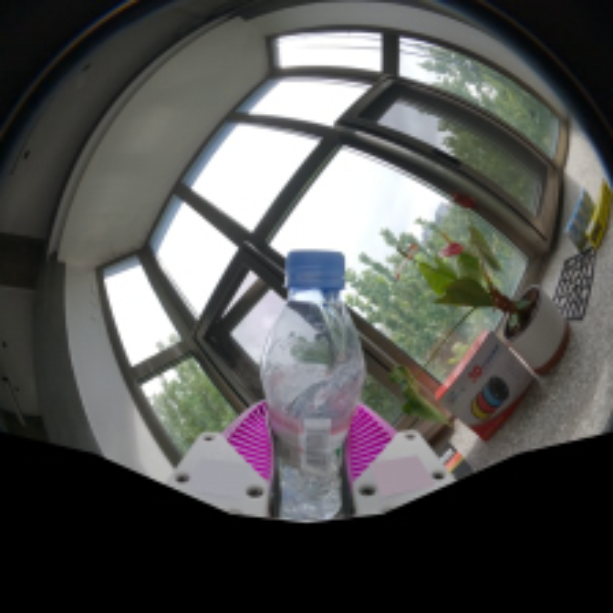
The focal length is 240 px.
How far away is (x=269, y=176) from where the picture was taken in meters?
1.187

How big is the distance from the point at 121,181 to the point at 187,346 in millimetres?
1334

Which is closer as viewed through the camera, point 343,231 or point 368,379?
point 368,379

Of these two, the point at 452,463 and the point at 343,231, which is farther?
the point at 343,231

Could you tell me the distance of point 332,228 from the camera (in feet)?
3.269

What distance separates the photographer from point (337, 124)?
0.883m

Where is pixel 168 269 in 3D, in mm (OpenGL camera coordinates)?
(-1001, 261, -1512)

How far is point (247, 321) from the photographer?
1.087 meters

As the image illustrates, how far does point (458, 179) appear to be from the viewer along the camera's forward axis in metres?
0.691

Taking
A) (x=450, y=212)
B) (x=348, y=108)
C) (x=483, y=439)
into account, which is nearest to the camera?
(x=483, y=439)

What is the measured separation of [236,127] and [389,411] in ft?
6.665

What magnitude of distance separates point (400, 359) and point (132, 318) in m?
1.526

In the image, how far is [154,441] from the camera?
2.590 feet

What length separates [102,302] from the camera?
1.197 meters

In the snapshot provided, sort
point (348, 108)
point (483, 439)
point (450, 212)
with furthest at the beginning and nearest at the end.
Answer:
point (348, 108) > point (450, 212) > point (483, 439)

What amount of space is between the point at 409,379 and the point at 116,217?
207.7cm

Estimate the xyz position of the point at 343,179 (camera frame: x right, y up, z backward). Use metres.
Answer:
(0.170, 0.586, -0.994)

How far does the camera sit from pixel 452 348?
0.745 m

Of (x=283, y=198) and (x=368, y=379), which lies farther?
(x=283, y=198)

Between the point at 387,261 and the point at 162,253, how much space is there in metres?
1.594

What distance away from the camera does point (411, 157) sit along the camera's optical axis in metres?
0.783

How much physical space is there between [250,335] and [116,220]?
4.869 feet

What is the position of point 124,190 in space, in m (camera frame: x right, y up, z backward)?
(-1.368, 0.866, -1.218)
